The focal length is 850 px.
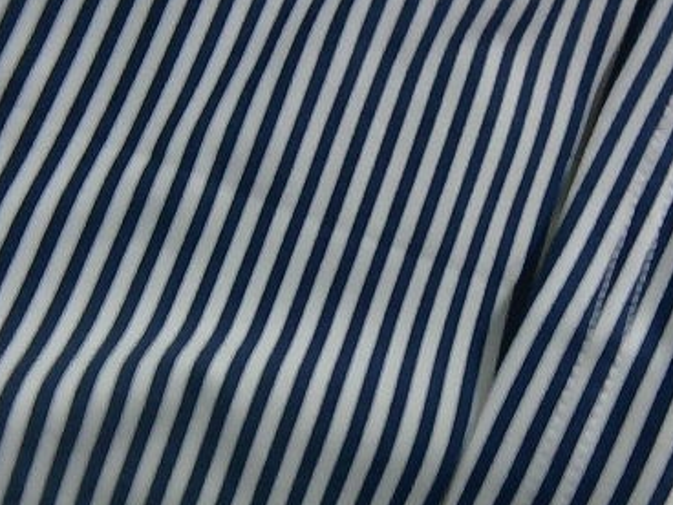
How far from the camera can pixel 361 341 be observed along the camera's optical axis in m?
0.17

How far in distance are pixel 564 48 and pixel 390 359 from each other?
3.10 inches

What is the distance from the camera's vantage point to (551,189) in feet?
0.60

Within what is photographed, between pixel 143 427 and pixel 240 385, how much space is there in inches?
0.80

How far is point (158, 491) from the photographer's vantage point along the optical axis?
0.537 feet

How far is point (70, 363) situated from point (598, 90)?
0.413 feet

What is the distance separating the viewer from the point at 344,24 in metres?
0.18

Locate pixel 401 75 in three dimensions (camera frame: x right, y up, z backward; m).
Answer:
(0.014, 0.037, -0.183)

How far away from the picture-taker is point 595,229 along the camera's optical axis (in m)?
0.18

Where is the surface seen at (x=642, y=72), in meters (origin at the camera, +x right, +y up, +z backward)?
(0.067, 0.039, -0.187)

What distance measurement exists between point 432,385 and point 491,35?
3.01 inches

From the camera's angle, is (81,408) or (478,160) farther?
(478,160)

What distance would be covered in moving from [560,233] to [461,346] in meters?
0.03

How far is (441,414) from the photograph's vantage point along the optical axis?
171mm

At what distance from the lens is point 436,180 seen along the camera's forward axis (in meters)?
0.18

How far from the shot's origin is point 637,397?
6.71 inches

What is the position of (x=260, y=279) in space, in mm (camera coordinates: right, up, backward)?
(-16, -6, -174)

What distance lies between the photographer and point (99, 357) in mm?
164
